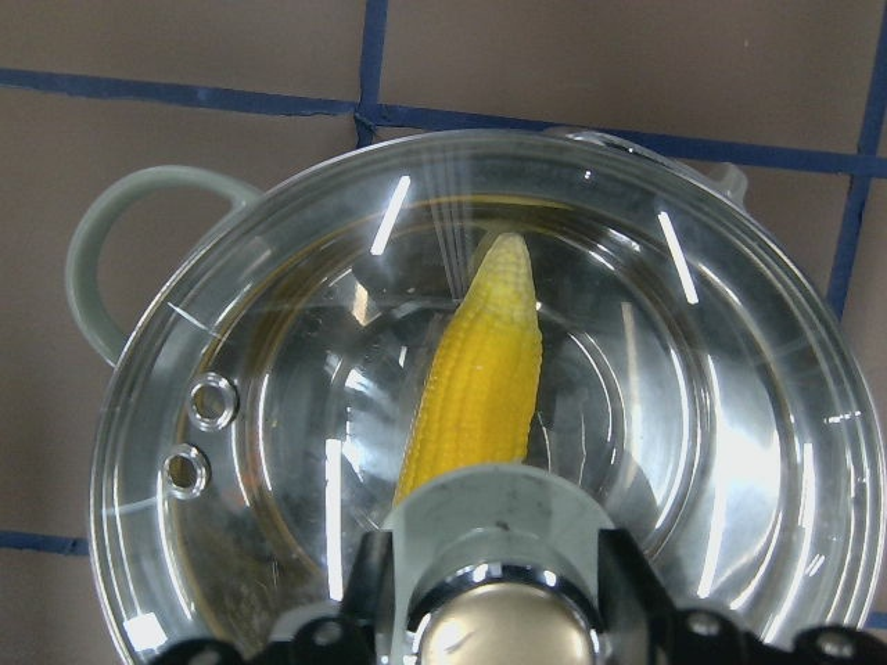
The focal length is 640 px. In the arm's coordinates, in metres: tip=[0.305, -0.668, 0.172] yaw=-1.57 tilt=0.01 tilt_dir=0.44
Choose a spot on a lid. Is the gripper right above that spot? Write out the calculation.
Lid: pixel (703, 405)
Where the gripper would land: (493, 564)
Error right in the image ≈ 0.090 m
Error up in the image ≈ 0.017 m
Image right, in the arm's axes = (cos(yaw), sin(yaw)) = (cos(-1.57), sin(-1.57)) = (0.001, -1.000)
Image up, in the arm's axes = (-sin(yaw), cos(yaw)) = (1.000, 0.001)
Move = error right * image right + error up * image up = 0.090 * (0.001, -1.000) + 0.017 * (1.000, 0.001) = (0.017, -0.090) m
New position = tip + move = (0.305, -0.668) + (0.017, -0.090) = (0.322, -0.758) m
Length of the move = sqrt(0.017^2 + (-0.090)^2) = 0.092 m
Lined up (within 0.02 m)? 0.092 >= 0.02, so no
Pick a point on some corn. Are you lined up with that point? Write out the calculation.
Corn: pixel (478, 398)
Where the gripper would land: (493, 564)
Error right in the image ≈ 0.001 m
Error up in the image ≈ 0.026 m
Image right, in the arm's axes = (cos(yaw), sin(yaw)) = (cos(-1.57), sin(-1.57)) = (0.001, -1.000)
Image up, in the arm's axes = (-sin(yaw), cos(yaw)) = (1.000, 0.001)
Move = error right * image right + error up * image up = 0.001 * (0.001, -1.000) + 0.026 * (1.000, 0.001) = (0.026, -0.001) m
New position = tip + move = (0.305, -0.668) + (0.026, -0.001) = (0.331, -0.669) m
Length of the move = sqrt(0.026^2 + (-0.001)^2) = 0.026 m
Lined up (within 0.02 m)? 0.026 >= 0.02, so no
